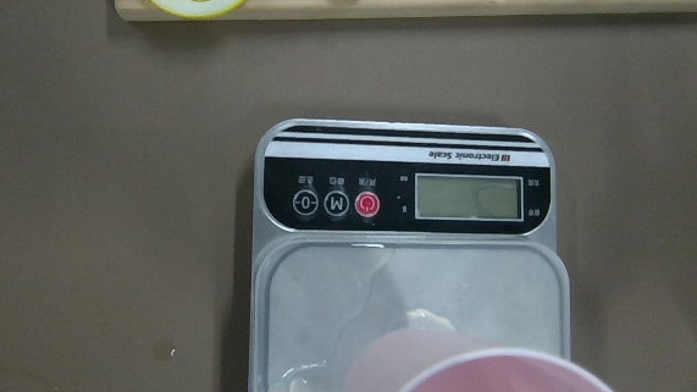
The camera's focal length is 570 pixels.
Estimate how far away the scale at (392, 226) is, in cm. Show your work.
Actual size ≈ 14.3 cm
Opposite edges: (253, 286), (567, 294)
Size in the image = sqrt((567 - 253)^2 + (294 - 286)^2) = 314 px
Distance = focal length * actual size / size in the image = 570 * 14.3 / 314 = 26.0 cm
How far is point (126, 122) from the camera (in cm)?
27.2
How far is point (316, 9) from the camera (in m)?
0.273
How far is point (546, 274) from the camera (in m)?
0.258
